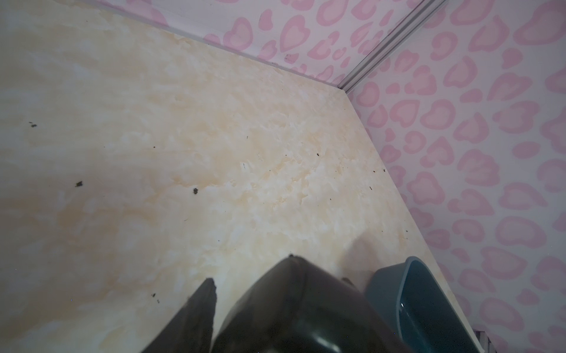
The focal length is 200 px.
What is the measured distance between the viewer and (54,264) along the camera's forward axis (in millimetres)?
136

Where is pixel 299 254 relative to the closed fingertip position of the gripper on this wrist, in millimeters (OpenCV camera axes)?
(33, 45, 167)

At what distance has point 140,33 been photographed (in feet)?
0.849

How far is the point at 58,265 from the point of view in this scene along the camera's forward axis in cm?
13.6

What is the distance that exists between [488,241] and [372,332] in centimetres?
64.7

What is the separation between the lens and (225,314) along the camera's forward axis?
0.182 m

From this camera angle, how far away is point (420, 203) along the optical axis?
0.566m

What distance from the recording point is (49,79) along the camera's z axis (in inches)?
7.05

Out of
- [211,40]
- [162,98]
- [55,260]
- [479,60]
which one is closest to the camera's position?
[55,260]

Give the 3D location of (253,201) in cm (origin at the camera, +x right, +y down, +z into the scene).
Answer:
(-2.9, 3.0, 25.3)

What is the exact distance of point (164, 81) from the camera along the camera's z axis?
9.80 inches

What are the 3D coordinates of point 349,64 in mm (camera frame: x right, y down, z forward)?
(221, -311, 588)

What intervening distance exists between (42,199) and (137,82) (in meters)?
0.144

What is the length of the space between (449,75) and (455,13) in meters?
0.128

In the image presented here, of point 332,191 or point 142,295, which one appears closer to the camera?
point 142,295

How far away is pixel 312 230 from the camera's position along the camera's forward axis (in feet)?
0.958

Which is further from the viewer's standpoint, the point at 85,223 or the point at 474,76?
the point at 474,76

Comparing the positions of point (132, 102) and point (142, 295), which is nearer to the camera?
point (142, 295)

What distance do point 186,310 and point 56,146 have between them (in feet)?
0.607

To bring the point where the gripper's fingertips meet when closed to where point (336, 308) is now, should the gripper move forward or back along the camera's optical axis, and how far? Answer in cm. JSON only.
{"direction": "back", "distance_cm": 3.2}

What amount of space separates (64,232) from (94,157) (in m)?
0.062

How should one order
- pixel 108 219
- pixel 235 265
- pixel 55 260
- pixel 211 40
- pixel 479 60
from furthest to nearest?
pixel 479 60 → pixel 211 40 → pixel 235 265 → pixel 108 219 → pixel 55 260

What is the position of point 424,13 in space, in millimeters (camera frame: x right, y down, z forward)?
(365, -373, 485)

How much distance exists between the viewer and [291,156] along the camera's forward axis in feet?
1.099

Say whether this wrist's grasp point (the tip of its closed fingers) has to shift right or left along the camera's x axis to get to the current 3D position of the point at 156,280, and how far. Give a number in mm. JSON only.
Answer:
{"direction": "left", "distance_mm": 98}

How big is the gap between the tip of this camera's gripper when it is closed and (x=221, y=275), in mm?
119

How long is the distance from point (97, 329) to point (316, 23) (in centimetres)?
53.7
